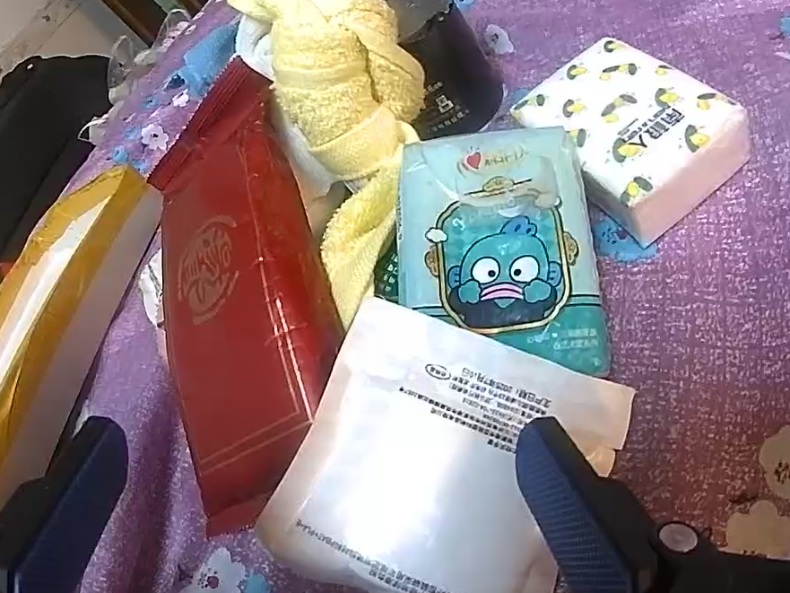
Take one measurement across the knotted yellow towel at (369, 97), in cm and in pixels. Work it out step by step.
True size ≈ 5.0 cm
Endpoints: (296, 124), (423, 79)
Size in pixels = √((423 − 296)² + (124 − 79)²) = 135 px
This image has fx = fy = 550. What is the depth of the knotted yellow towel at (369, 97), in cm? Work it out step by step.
Depth = focal length × true size / size in pixels = 550 × 5.0 / 135 = 20.4 cm
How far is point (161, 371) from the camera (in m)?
0.271
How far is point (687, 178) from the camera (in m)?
0.136
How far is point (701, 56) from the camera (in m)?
0.169
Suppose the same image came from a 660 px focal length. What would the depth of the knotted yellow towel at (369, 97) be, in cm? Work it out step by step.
Depth = focal length × true size / size in pixels = 660 × 5.0 / 135 = 24.4 cm
